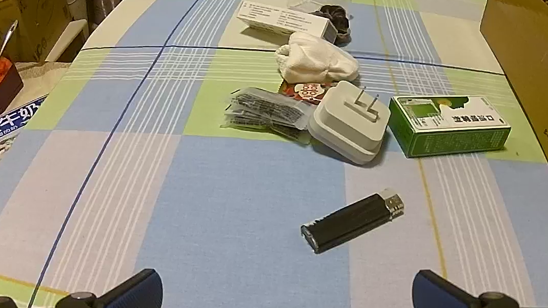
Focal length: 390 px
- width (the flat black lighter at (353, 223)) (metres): 0.024
